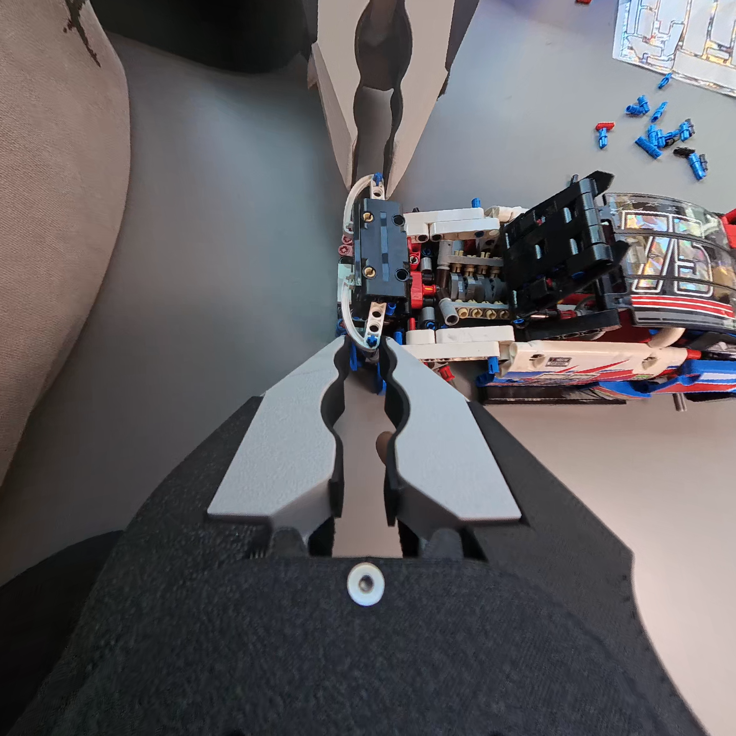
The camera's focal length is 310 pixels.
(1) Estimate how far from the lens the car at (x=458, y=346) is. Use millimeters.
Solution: 156 millimeters
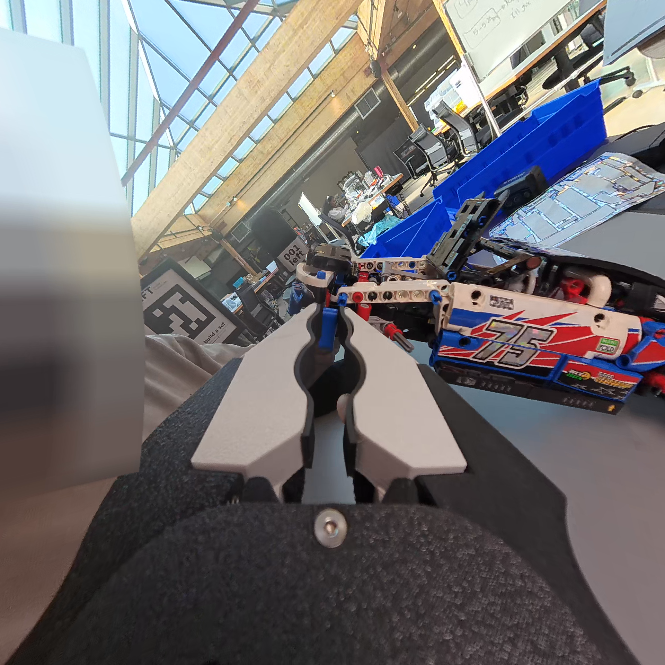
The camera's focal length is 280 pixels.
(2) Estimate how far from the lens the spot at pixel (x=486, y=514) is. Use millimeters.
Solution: 55 millimeters
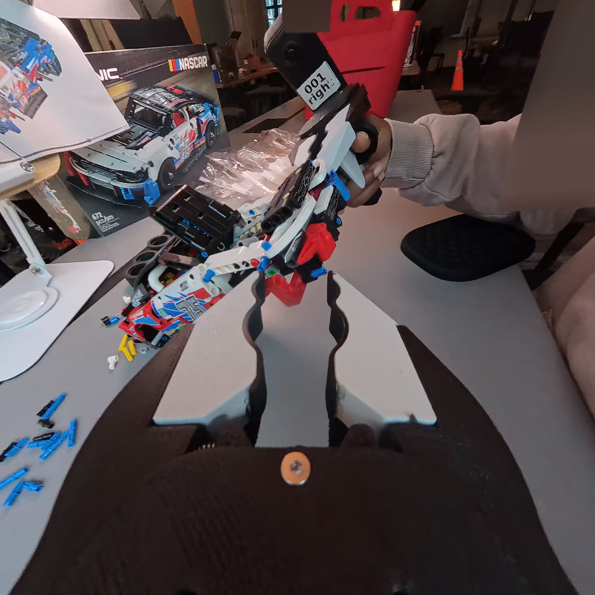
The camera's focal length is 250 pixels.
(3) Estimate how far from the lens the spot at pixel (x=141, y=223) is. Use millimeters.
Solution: 539 millimeters
